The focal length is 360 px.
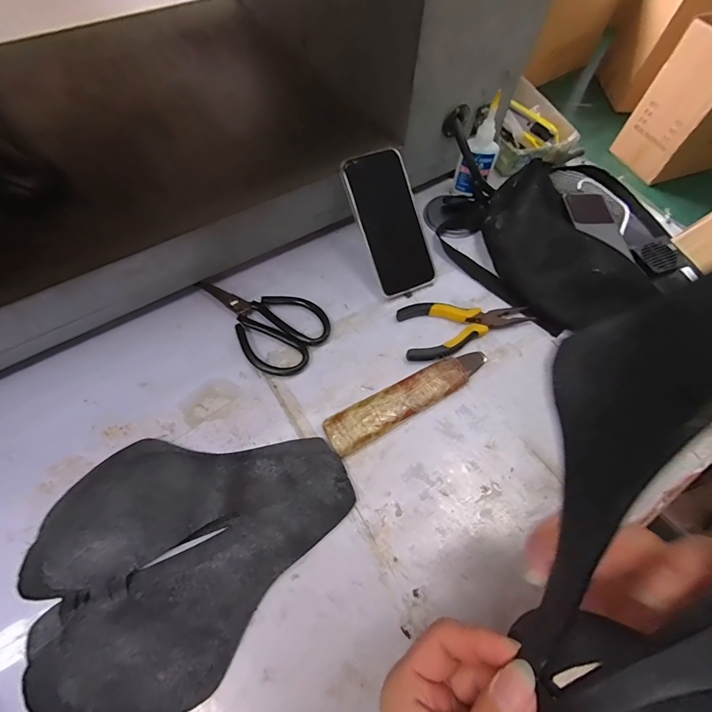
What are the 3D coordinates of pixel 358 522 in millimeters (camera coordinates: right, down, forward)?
(2, 152, 333)

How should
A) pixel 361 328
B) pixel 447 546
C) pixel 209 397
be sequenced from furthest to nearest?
pixel 361 328, pixel 209 397, pixel 447 546

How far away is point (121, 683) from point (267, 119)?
58.1 centimetres

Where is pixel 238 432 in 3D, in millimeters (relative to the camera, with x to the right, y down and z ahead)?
(-119, 78, 370)

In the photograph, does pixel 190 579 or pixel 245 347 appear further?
pixel 245 347

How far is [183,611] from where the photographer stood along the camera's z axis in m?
0.289

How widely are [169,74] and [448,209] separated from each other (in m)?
0.433

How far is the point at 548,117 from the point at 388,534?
24.78 inches

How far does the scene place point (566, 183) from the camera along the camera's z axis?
1.652ft

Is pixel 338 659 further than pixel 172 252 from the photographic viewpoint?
No

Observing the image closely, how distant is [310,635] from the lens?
0.294 meters

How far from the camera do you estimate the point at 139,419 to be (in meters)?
0.376

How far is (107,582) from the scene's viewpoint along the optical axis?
30.0cm

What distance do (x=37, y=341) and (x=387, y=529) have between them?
39.6 cm

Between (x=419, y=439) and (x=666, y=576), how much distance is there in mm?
212

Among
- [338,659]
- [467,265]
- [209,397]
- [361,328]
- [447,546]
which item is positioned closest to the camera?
[338,659]

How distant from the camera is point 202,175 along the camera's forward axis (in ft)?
1.379

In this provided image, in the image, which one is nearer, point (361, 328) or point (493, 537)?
point (493, 537)

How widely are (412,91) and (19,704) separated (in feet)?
2.087

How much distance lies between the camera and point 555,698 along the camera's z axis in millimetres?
174

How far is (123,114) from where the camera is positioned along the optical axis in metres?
0.457

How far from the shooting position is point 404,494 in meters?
0.345

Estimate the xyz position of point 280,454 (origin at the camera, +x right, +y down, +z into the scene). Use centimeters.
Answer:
(-7.3, 9.5, 35.3)
